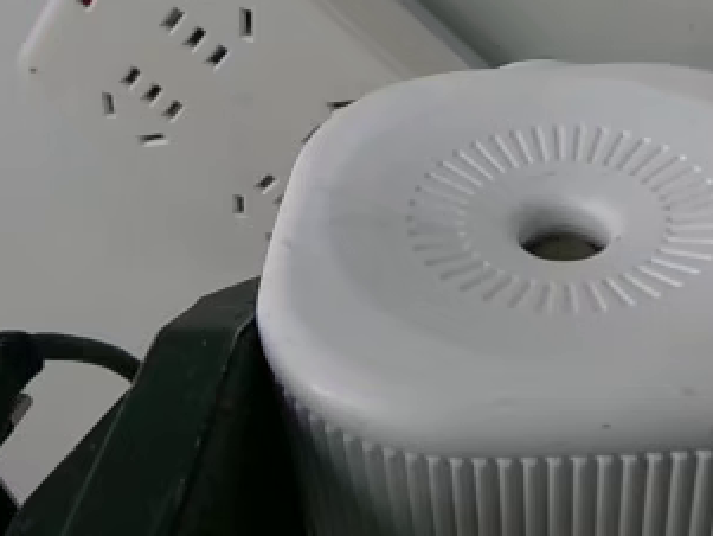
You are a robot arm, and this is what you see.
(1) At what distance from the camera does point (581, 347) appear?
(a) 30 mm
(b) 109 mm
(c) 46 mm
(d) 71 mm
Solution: (d)
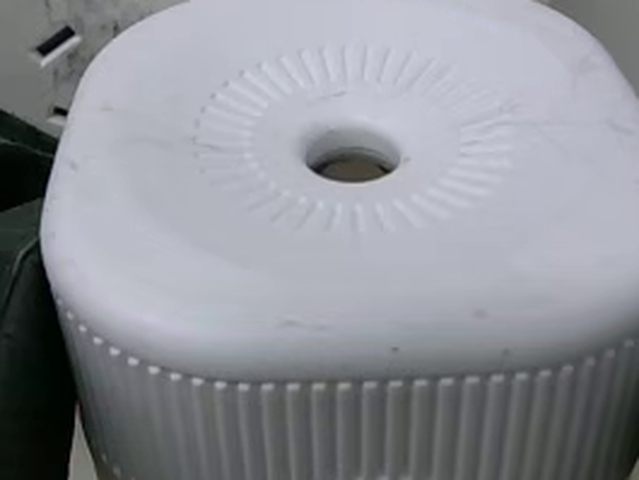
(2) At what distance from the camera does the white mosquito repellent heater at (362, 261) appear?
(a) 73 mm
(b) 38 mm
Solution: (a)
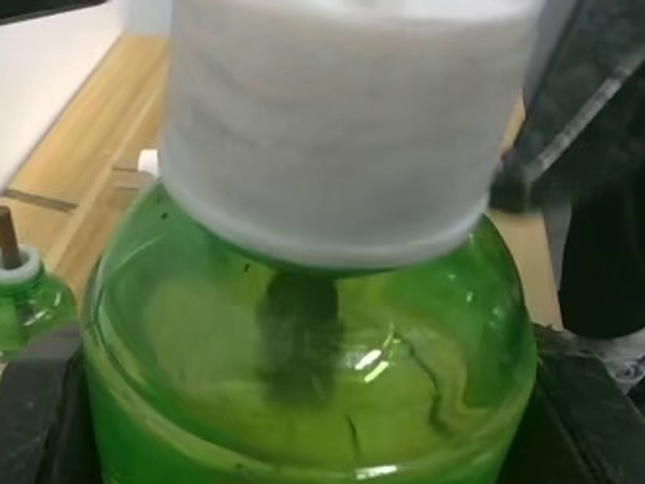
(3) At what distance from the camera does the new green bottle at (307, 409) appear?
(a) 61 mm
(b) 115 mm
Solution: (a)
